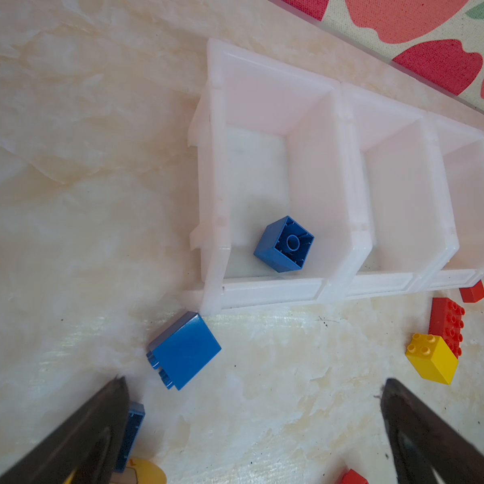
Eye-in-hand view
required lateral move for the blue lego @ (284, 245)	Right
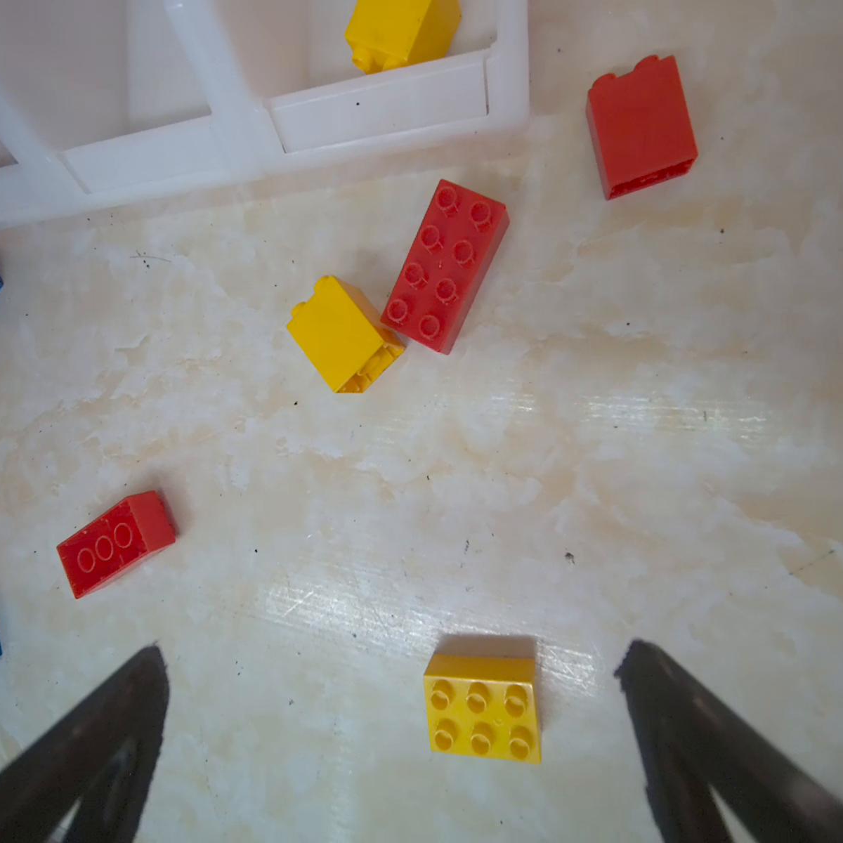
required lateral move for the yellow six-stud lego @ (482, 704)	Right
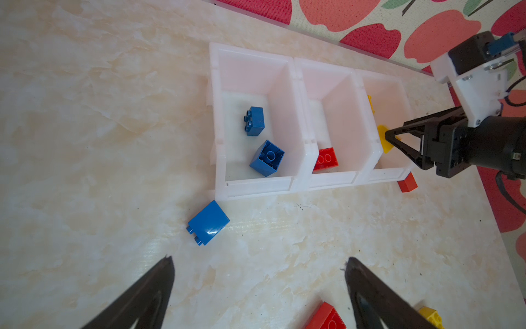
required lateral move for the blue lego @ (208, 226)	Left
